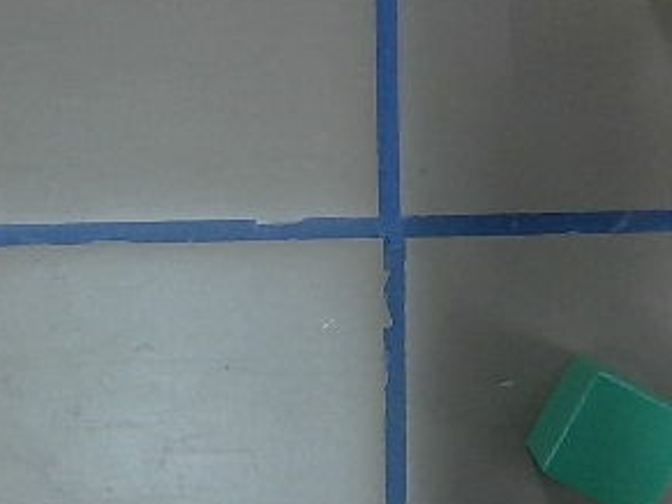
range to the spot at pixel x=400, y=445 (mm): 502
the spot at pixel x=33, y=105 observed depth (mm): 494
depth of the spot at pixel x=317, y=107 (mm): 492
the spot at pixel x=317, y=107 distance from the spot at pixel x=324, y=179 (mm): 33
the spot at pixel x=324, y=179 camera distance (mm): 494
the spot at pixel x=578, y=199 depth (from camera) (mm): 493
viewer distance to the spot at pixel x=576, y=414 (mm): 451
